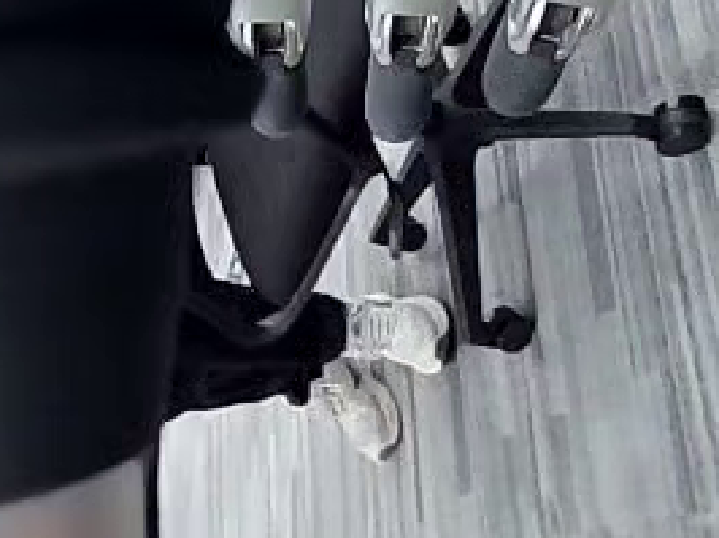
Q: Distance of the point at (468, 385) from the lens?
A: 47.8 in
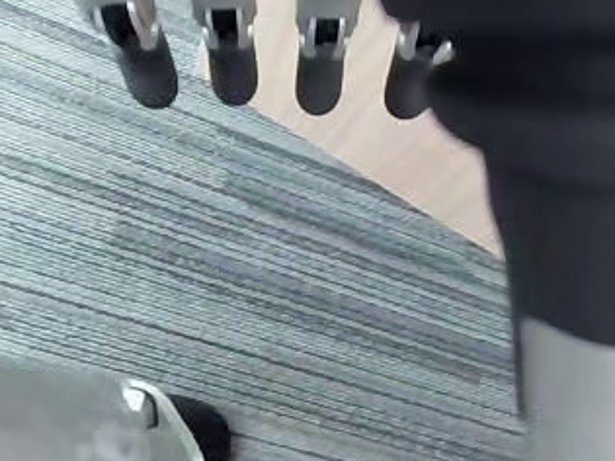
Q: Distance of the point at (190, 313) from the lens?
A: 18.9 in
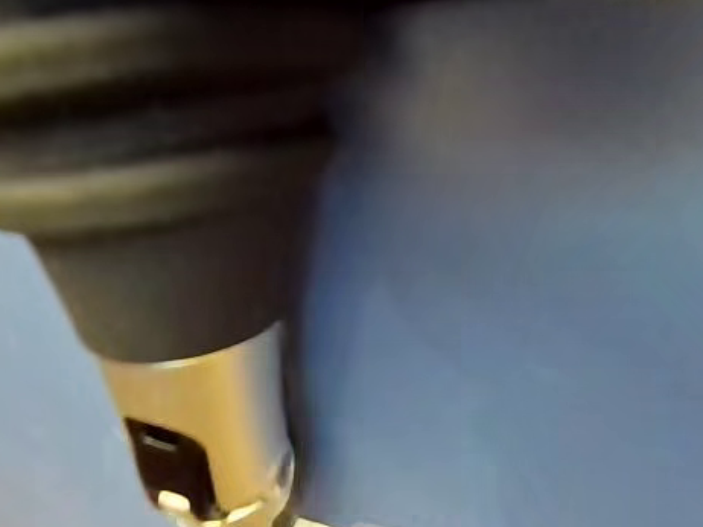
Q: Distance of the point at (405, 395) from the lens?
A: 5.5 in
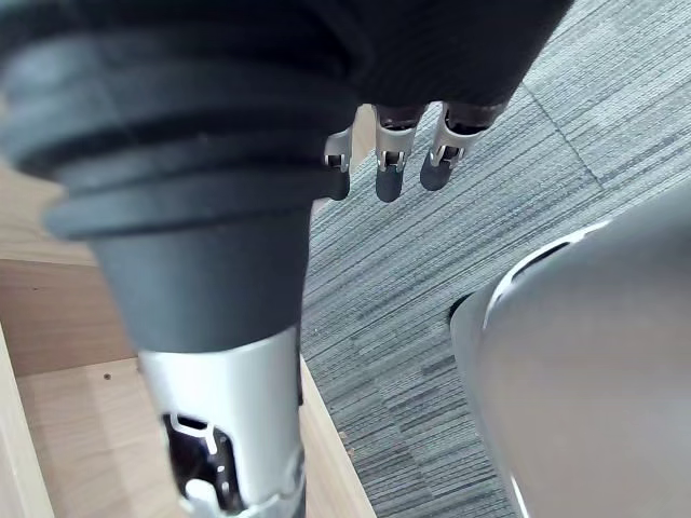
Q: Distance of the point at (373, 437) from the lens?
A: 24.3 in
